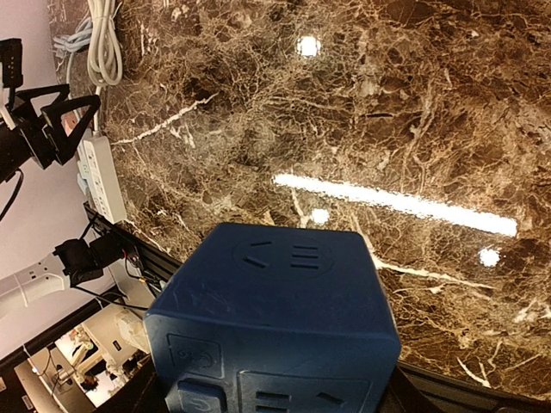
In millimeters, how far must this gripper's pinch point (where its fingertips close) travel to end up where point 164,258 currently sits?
421

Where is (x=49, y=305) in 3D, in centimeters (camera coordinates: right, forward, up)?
(-61.0, 64.0, -27.7)

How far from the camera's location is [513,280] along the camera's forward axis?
154 mm

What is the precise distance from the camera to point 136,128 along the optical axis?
363mm

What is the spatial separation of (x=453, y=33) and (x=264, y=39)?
0.442 ft

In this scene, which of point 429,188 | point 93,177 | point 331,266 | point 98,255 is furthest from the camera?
point 98,255

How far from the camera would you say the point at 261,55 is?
20.8cm

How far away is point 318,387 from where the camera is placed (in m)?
0.061

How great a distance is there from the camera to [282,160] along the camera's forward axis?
0.787 ft

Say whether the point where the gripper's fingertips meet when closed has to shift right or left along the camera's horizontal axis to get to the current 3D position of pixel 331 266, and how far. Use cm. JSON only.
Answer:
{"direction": "right", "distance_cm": 1.8}

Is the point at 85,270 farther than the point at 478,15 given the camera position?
Yes

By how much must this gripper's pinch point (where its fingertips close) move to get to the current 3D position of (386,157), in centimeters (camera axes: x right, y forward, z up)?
(8.0, 9.2, 8.5)

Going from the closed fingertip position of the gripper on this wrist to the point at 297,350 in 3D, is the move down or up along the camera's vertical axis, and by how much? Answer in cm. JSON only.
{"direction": "up", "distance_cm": 2.1}

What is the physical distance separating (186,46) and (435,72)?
220 millimetres

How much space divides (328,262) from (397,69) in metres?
0.137

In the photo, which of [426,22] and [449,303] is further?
[449,303]

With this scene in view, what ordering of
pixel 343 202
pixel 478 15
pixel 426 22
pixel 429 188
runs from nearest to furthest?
pixel 478 15 < pixel 426 22 < pixel 429 188 < pixel 343 202

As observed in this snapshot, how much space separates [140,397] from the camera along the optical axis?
0.214 feet

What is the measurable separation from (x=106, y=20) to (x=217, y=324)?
1.285ft

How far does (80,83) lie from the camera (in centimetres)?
43.5

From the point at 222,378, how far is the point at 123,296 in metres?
0.860

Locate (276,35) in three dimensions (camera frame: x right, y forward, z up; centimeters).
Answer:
(0.7, 19.3, 12.6)

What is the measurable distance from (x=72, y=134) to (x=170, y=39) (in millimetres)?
151

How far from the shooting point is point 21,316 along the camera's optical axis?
22.50 inches

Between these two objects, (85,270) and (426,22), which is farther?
(85,270)

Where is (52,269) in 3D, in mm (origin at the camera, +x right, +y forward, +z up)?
(-395, 435, -115)

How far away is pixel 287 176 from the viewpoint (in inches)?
9.60
